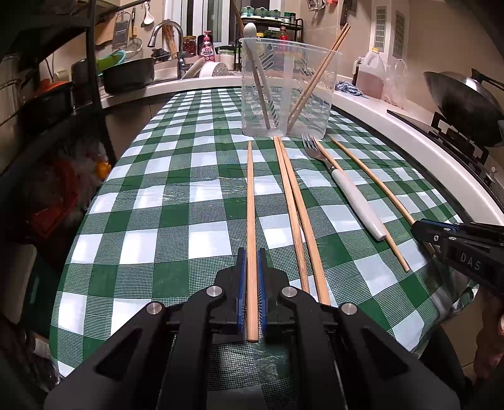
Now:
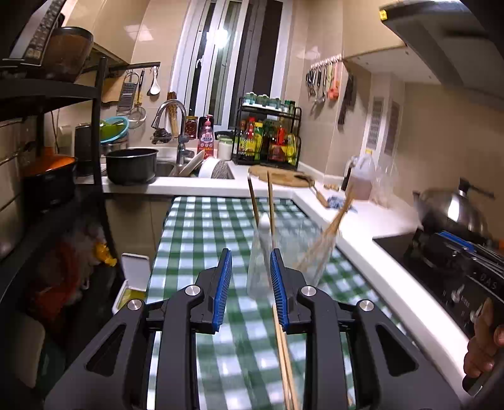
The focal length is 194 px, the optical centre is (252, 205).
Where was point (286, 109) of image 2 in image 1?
[286, 20]
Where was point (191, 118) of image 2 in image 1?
[189, 38]
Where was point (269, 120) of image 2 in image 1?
[270, 31]
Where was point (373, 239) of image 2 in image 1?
[388, 111]
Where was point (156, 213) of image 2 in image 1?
hidden
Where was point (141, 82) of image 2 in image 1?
[133, 18]
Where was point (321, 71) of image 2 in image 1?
out of view
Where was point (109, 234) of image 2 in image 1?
[111, 150]
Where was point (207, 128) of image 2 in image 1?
[206, 43]
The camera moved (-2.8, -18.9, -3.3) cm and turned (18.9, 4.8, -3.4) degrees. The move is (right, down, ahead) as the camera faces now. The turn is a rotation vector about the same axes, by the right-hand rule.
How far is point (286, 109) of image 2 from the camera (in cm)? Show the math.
Match in image 1: (286, 20)
Lens distortion: too large to triangulate
Estimated depth ≈ 112.9 cm
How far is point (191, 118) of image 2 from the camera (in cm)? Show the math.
Match in image 1: (189, 38)
Lens distortion: too large to triangulate
Estimated depth ≈ 112.4 cm
